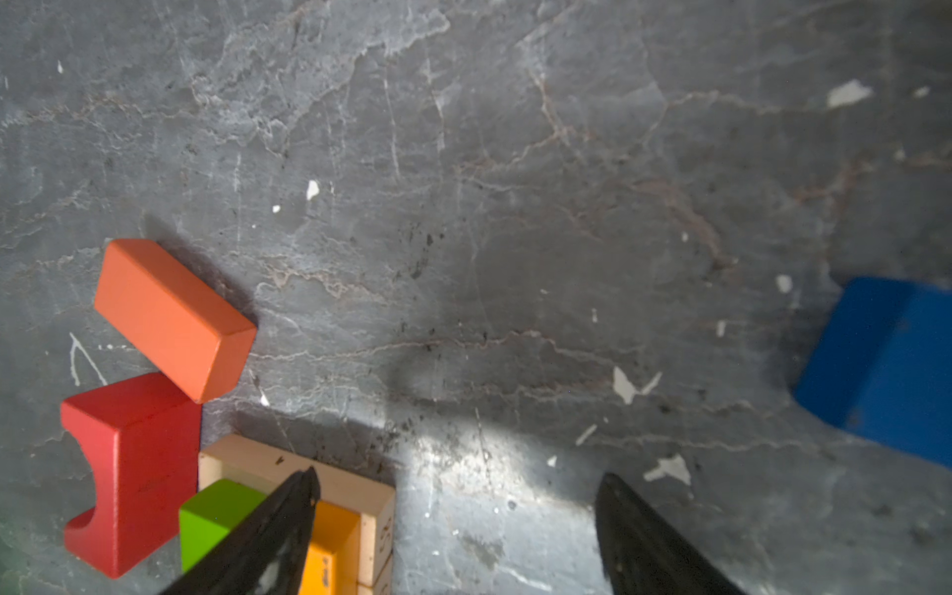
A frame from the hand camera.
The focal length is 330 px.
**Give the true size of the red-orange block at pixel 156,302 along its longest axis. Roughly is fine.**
6 cm

